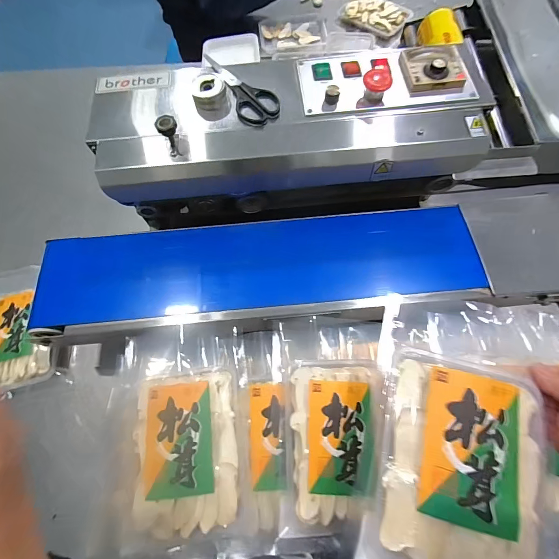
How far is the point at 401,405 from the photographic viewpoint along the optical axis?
30.4cm

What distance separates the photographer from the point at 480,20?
740 mm

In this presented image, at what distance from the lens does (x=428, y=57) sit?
423 mm

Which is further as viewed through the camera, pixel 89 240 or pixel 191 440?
pixel 89 240

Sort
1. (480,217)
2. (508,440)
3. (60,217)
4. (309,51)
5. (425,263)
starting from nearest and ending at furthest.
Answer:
1. (508,440)
2. (480,217)
3. (425,263)
4. (60,217)
5. (309,51)

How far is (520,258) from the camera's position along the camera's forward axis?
0.456 m

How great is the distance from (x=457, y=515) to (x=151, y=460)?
311 millimetres

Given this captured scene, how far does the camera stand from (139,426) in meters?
0.386

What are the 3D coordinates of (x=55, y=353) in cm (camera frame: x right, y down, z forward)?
(-38.7, 12.8, 53.4)

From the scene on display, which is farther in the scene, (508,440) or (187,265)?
(187,265)

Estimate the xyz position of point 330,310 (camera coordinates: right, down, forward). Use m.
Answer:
(0.069, 0.042, 0.426)

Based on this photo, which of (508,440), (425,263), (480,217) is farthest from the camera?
(425,263)

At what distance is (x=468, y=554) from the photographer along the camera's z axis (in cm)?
26.0

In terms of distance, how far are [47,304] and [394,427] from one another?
475 mm

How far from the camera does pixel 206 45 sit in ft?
2.463

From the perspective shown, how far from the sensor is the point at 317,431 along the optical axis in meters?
0.373

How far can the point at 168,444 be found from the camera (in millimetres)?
368

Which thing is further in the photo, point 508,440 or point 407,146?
point 407,146

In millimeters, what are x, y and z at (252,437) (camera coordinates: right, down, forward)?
(-35, 197, 397)

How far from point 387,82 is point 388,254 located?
27.9cm

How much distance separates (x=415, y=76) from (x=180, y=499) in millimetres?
598

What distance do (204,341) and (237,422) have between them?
11.5 cm

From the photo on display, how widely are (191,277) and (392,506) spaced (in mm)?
441
